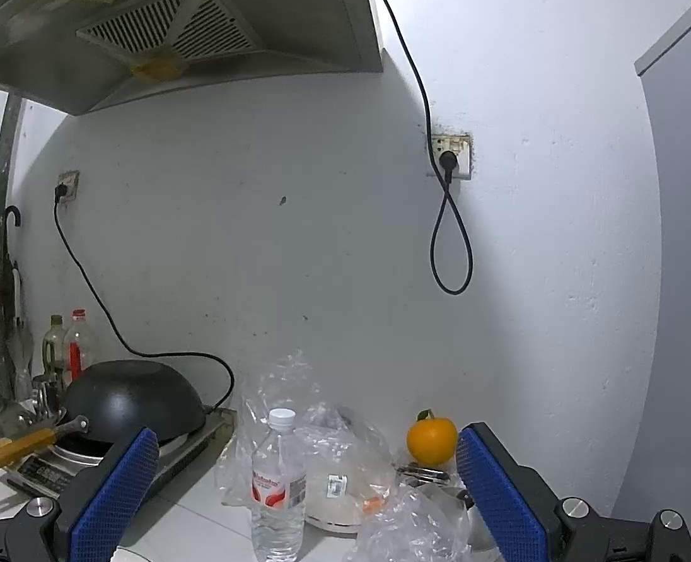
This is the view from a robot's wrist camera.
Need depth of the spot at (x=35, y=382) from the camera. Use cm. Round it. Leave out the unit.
70
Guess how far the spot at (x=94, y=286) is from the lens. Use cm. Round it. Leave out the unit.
88
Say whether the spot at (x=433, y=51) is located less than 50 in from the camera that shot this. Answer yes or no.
Yes
